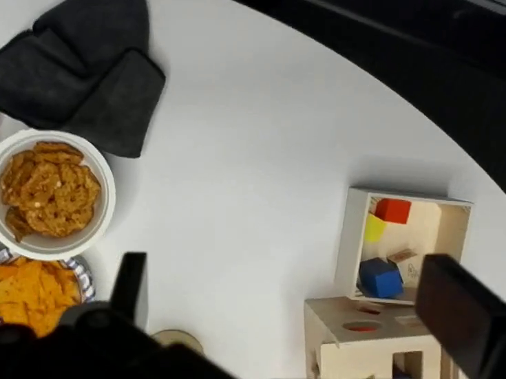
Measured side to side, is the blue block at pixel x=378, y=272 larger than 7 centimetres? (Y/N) N
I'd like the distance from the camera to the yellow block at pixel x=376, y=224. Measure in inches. 25.1 inches
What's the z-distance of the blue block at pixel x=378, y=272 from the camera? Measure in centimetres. 62.9 centimetres
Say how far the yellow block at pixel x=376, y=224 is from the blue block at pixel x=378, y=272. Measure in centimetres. 6.0 centimetres
